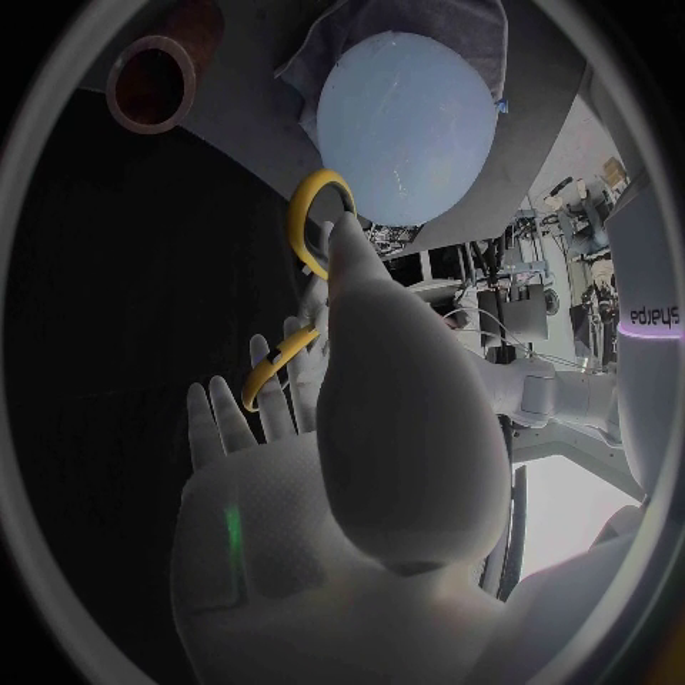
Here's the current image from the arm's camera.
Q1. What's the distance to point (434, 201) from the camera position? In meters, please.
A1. Point (434, 201) sits about 0.149m away.

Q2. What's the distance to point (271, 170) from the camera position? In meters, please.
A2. Point (271, 170) sits about 0.287m away.

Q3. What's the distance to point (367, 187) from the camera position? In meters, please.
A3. Point (367, 187) sits about 0.151m away.

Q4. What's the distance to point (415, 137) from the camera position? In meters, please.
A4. Point (415, 137) sits about 0.103m away.

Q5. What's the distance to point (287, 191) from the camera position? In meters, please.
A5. Point (287, 191) sits about 0.347m away.

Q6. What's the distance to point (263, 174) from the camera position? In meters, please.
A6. Point (263, 174) sits about 0.291m away.

